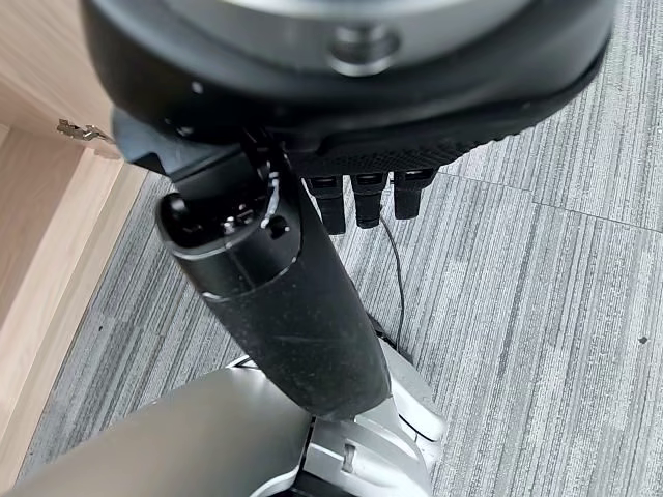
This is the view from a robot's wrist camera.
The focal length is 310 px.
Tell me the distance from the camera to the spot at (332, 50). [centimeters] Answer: 4.4
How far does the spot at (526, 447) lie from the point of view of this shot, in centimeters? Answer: 50.4
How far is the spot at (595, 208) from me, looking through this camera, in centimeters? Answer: 57.2
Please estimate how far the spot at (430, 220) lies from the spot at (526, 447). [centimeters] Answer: 41.6
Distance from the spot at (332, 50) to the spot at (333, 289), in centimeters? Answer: 5.4
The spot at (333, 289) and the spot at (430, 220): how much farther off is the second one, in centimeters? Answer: 52.0
